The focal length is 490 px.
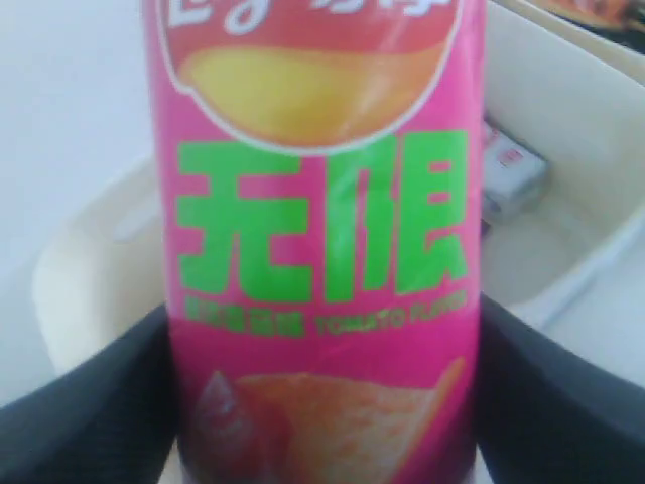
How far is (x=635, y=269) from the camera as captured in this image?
36.0 cm

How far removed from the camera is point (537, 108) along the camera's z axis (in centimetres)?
36.8

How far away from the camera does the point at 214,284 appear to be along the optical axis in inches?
3.29

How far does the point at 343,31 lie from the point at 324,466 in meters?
0.069

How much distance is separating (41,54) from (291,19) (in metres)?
0.355

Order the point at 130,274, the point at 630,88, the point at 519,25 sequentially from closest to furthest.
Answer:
the point at 630,88, the point at 519,25, the point at 130,274

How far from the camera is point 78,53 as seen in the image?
0.369m

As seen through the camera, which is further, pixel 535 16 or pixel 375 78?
pixel 535 16

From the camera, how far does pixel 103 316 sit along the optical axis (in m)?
0.343

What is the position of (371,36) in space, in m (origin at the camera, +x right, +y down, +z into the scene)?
(0.008, -0.028, 0.076)

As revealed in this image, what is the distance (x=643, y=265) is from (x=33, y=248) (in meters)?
0.433

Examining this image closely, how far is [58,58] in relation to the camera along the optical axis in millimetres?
362

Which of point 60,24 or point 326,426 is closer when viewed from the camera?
point 326,426

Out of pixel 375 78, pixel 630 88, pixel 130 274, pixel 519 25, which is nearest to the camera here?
pixel 375 78

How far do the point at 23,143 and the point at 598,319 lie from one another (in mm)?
410

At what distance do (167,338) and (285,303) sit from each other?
33mm

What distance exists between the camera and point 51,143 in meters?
0.341

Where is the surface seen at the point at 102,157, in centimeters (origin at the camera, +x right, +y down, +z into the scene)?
(-15.1, -4.3, 34.7)

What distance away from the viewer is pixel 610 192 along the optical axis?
35.5 cm

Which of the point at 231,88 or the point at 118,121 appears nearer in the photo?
the point at 231,88

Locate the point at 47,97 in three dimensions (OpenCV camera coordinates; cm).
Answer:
(-19.0, -8.5, 35.0)

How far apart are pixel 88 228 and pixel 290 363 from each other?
0.312 meters

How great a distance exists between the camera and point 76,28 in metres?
0.372
